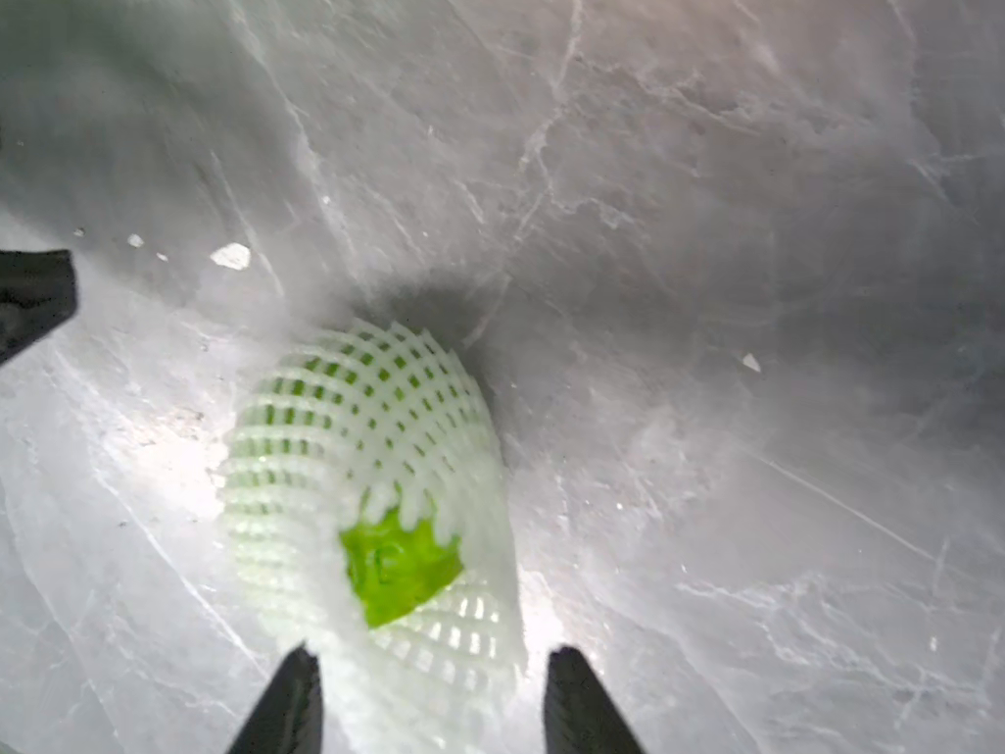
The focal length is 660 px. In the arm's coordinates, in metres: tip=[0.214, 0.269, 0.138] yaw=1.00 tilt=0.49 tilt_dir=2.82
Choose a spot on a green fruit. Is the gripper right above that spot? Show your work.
Green fruit: pixel (401, 564)
Spot straight below the gripper: (455, 521)
Offset right in the picture ≈ -0.013 m
Offset up in the picture ≈ -0.008 m
Picture right, in the arm's axes = (cos(yaw), sin(yaw)) = (cos(1.00), sin(1.00)) = (0.540, 0.841)
Picture up, in the arm's axes = (-sin(yaw), cos(yaw)) = (-0.841, 0.540)
Move = offset right × picture right + offset up × picture up = -0.013 × (0.540, 0.841) + (-0.008) × (-0.841, 0.540) = (0.000, -0.015) m
New position = tip + move = (0.214, 0.269) + (0.000, -0.015) = (0.214, 0.254) m
Distance to move = √(0.000² + (-0.015)²) = 0.015 m
Lined up (within 0.02 m)? 0.015 < 0.02, so yes
